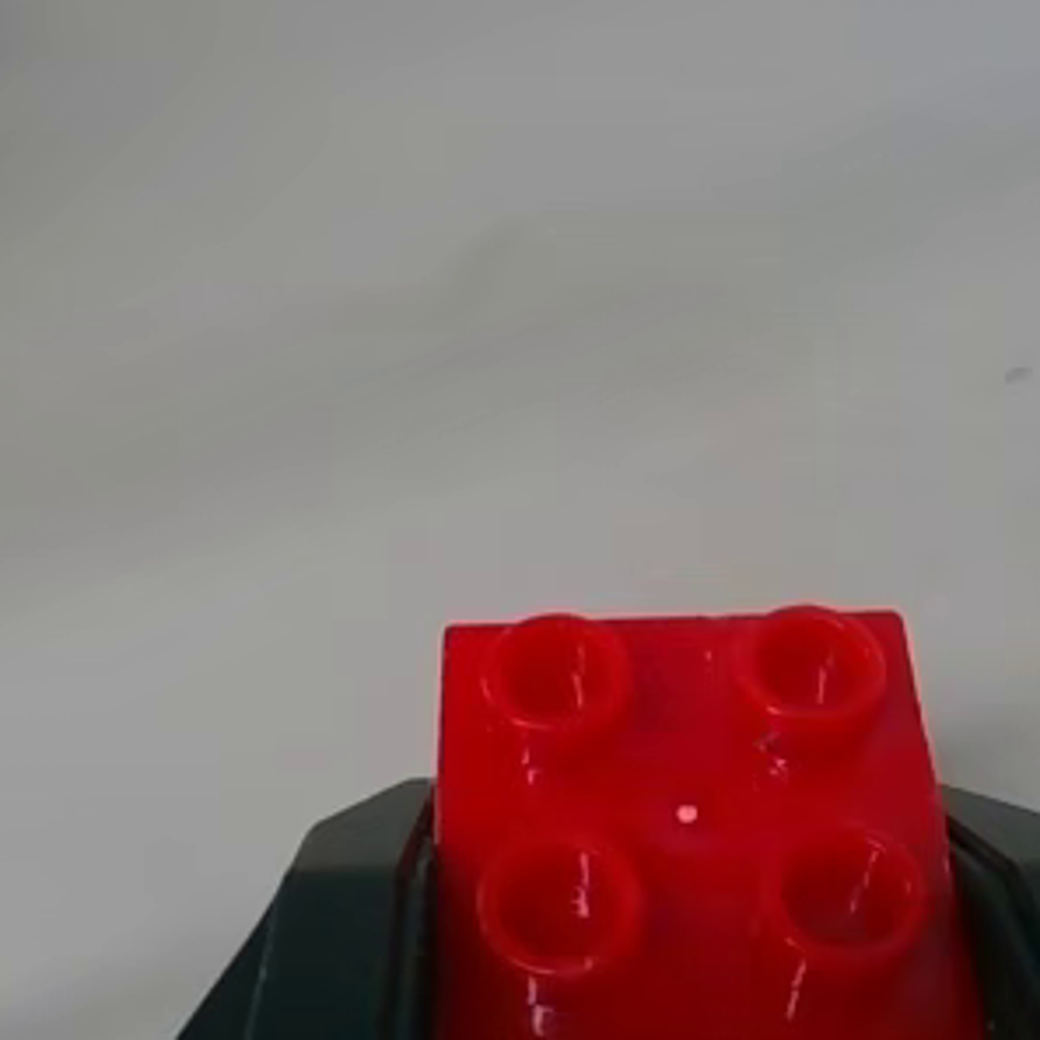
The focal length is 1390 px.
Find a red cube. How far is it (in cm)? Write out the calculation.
Position in the image: (698, 905)
Endpoints: (446, 929), (957, 915)
Span in the image = sqrt((957 - 446)**2 + (929 - 915)**2) = 511 px
Real span ~ 2.9 cm
Distance = focal length * real span / span in the image = 1390 * 2.9 / 511 = 7.9 cm
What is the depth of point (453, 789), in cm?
8.3
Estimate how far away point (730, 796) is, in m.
0.08
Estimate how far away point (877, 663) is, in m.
0.08
